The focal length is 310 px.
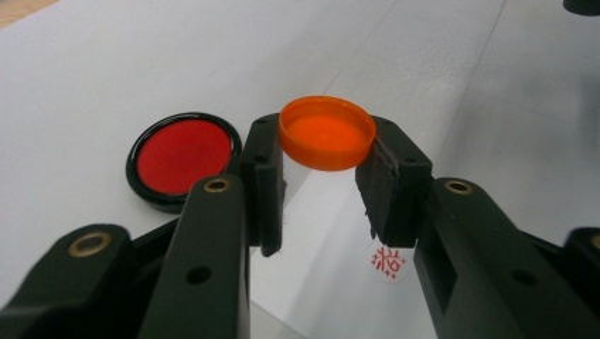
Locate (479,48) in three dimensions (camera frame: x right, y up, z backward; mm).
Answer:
(153, 102, -258)

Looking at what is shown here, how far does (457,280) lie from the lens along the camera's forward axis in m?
0.061

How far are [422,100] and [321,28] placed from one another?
4.57 inches

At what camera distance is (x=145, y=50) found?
260mm

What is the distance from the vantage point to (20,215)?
173mm

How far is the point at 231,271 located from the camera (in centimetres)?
5.3

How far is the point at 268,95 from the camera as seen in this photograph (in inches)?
8.96

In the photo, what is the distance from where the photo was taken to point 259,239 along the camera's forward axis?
84mm

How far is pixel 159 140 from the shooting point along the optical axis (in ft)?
0.620

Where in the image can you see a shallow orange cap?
[327, 132]

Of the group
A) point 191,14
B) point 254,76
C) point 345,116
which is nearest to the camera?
point 345,116

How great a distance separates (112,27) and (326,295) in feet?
0.978

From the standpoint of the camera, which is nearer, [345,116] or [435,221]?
[435,221]

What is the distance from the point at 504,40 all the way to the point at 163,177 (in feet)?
0.971

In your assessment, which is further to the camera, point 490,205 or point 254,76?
point 254,76

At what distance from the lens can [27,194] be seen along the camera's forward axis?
18.1cm

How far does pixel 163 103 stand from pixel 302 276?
15.9cm

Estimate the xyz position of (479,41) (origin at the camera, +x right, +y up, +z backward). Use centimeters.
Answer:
(15.6, 11.0, -26.3)
